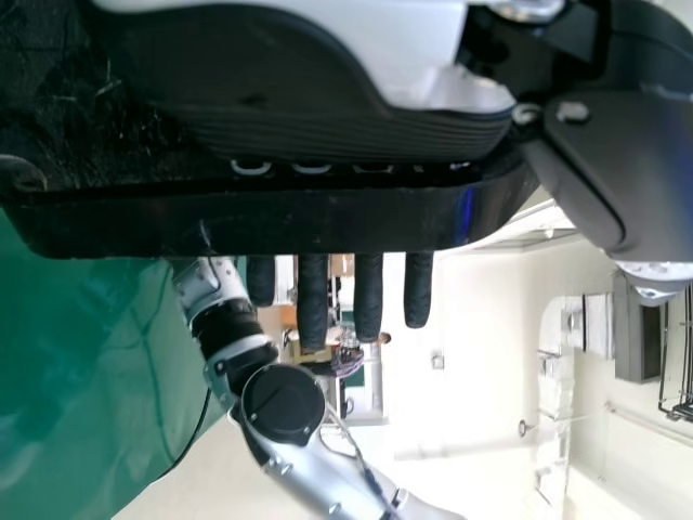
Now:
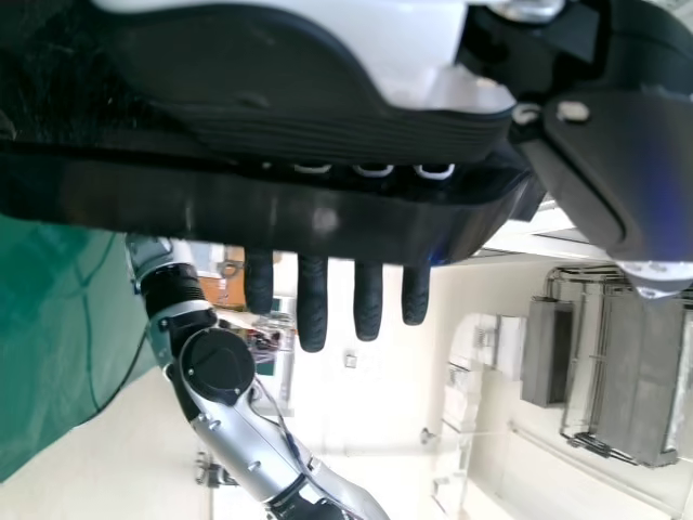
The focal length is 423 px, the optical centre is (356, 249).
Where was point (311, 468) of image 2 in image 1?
[397, 503]
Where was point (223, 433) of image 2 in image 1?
[298, 476]
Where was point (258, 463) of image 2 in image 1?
[338, 504]
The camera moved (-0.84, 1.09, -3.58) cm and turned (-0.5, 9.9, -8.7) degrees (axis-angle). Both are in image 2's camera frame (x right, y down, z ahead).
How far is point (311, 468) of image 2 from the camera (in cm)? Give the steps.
Same point in image 1: (397, 503)
Lens distortion: too large to triangulate
Depth ~ 31.5 cm
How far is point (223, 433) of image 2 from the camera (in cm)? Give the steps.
Same point in image 1: (298, 476)
Lens distortion: too large to triangulate
Depth ~ 30.3 cm
